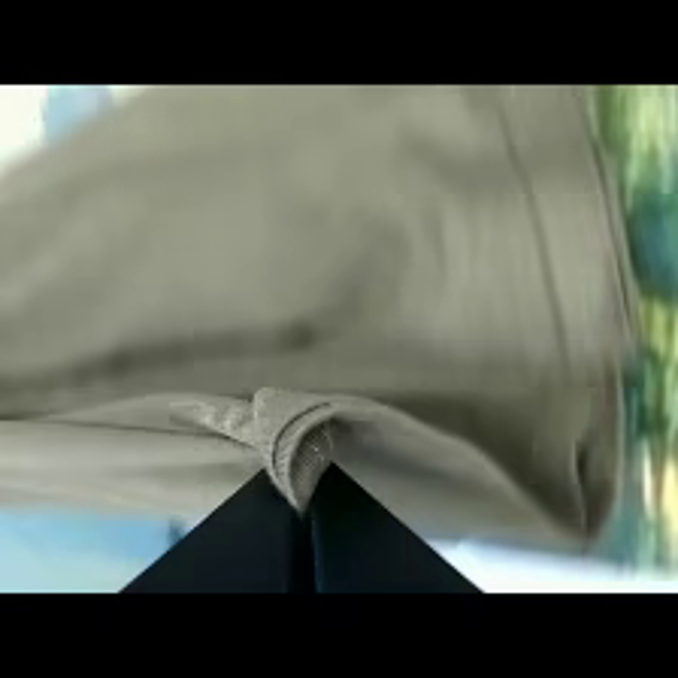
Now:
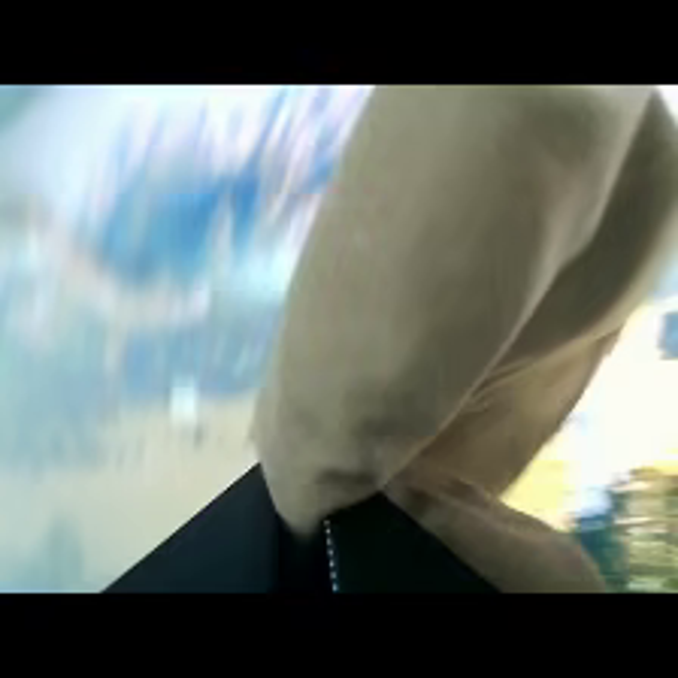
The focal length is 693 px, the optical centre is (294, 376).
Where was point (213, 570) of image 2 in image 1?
on the gripper
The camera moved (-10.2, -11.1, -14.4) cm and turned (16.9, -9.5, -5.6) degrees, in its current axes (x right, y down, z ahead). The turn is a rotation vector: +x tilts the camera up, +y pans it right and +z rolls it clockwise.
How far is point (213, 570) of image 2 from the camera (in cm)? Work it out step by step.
In image 1: it moves with the camera, so can't triangulate
Estimated depth ≈ 12.7 cm
